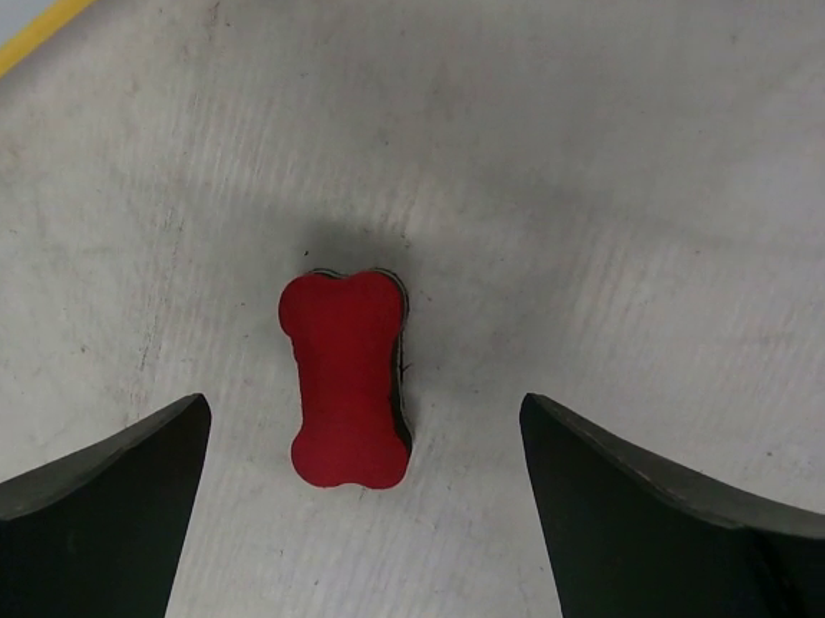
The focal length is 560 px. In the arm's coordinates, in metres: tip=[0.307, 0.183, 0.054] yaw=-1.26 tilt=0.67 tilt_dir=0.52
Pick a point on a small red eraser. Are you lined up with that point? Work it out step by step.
Small red eraser: pixel (342, 321)
Spot straight below the gripper: (376, 383)
Offset right in the picture ≈ -0.011 m
Offset up in the picture ≈ 0.019 m
Picture right, in the arm's axes = (cos(yaw), sin(yaw)) = (cos(-1.26), sin(-1.26)) = (0.306, -0.952)
Picture up, in the arm's axes = (-sin(yaw), cos(yaw)) = (0.952, 0.306)
Move = offset right × picture right + offset up × picture up = -0.011 × (0.306, -0.952) + 0.019 × (0.952, 0.306) = (0.015, 0.016) m
Goal = tip + move = (0.307, 0.183) + (0.015, 0.016) = (0.322, 0.199) m
Distance to move = √(0.015² + 0.016²) = 0.022 m
Lined up (within 0.02 m)? 0.022 ≥ 0.02, so no
